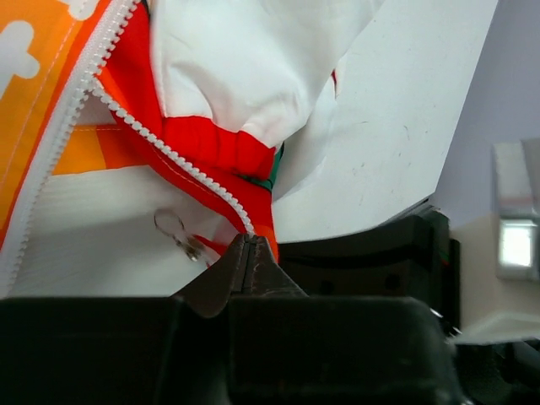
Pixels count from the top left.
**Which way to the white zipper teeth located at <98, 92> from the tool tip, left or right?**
Left

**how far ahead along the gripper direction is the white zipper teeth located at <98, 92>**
Approx. 3.1 cm

